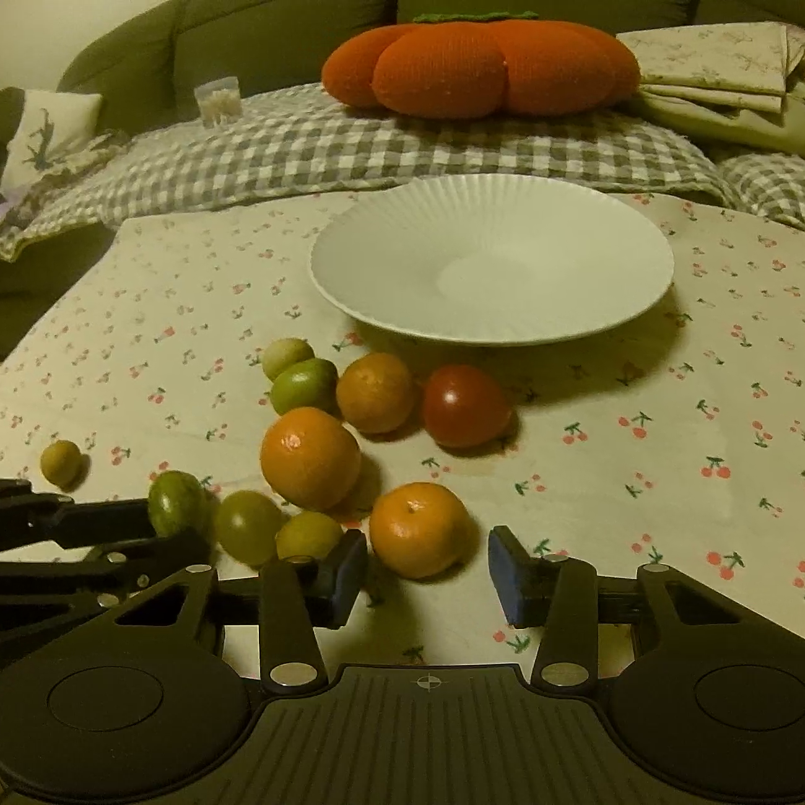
the small orange fruit at (311, 459) width, estimated: 1.6 in.
nearer of the small orange fruit at (311, 459) and the olive-green round fruit at (59, 459): The small orange fruit.
the small green lime-like fruit at (283, 353) camera distance: 8.8 in.
